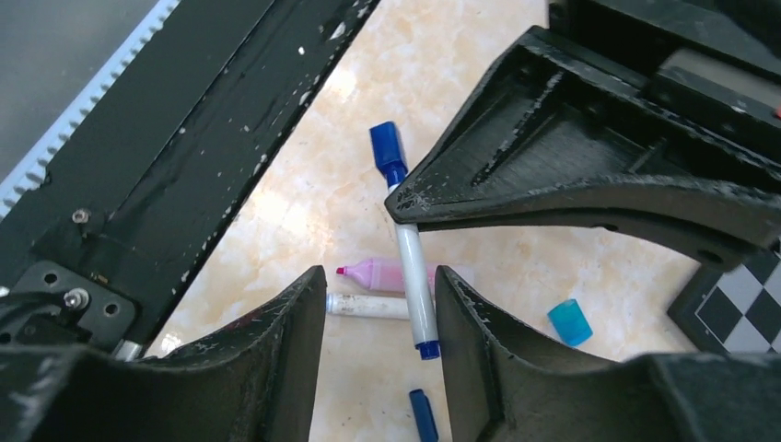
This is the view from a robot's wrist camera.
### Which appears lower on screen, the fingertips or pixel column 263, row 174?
the fingertips

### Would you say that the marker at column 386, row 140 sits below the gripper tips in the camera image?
no

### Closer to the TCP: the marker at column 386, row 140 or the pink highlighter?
marker

